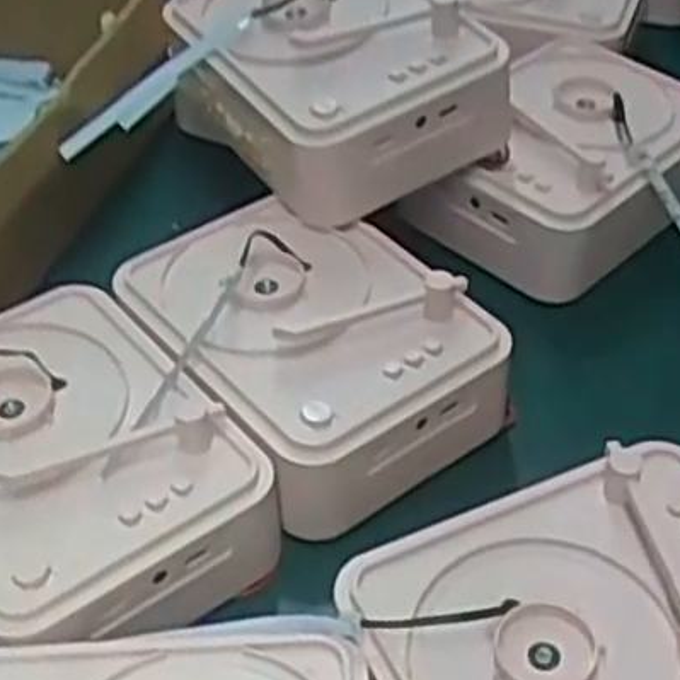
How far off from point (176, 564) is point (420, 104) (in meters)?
0.19

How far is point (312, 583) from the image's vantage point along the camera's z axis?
1.251 feet

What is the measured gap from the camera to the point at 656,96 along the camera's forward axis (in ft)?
1.67

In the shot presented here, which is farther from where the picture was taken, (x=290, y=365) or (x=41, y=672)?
(x=290, y=365)

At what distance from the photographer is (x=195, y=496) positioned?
0.35m

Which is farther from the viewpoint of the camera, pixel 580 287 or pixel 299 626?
pixel 580 287

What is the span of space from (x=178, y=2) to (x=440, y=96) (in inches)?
4.96

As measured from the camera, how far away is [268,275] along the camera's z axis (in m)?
0.42

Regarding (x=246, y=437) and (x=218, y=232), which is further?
(x=218, y=232)

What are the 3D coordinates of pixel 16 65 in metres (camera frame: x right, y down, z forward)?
(-0.158, -0.134, 0.577)

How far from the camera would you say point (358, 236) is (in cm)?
43.5

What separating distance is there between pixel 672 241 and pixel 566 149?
0.188 ft

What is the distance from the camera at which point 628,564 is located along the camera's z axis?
1.080 ft

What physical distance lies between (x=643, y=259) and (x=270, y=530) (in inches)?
7.82

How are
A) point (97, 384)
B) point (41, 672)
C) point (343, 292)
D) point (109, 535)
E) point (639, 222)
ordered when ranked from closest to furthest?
point (41, 672) → point (109, 535) → point (97, 384) → point (343, 292) → point (639, 222)

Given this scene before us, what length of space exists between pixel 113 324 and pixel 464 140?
152 mm

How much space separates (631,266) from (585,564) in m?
0.17

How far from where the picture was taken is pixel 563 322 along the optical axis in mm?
455

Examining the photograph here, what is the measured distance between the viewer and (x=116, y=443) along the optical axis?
34.8 cm

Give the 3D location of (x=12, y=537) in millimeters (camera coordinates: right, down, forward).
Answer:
(-95, 58, 338)

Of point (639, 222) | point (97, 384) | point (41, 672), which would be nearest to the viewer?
point (41, 672)

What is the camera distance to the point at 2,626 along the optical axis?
31.7 centimetres

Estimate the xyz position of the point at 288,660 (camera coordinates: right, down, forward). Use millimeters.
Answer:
(-14, 86, 307)
